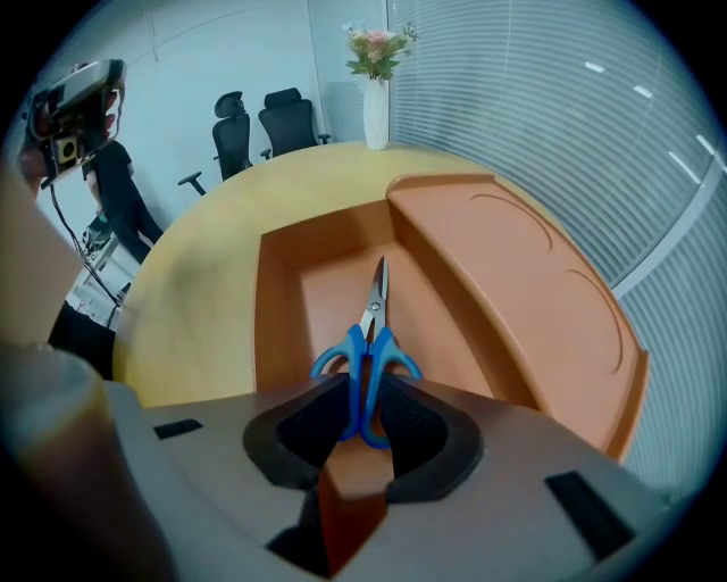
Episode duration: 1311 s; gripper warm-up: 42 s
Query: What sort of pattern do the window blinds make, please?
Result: Thin horizontal stripes
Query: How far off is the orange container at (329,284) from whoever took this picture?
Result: 166 mm
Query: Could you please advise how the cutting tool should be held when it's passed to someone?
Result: Blades closed, handles towards them
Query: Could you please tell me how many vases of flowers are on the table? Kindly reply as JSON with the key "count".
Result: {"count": 1}
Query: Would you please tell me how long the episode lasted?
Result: 1311 s
